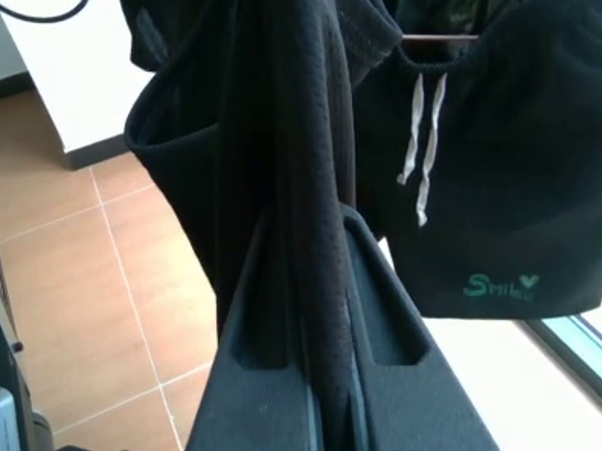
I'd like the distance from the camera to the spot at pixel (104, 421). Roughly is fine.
about 46 in
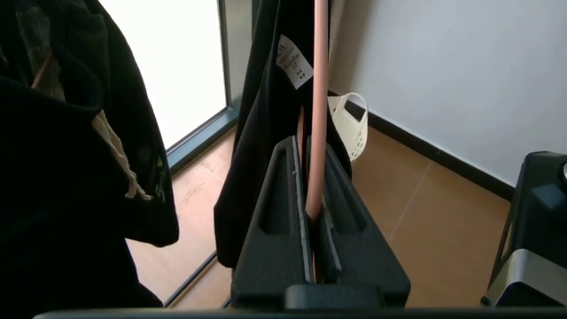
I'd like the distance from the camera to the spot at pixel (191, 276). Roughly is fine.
about 43 in
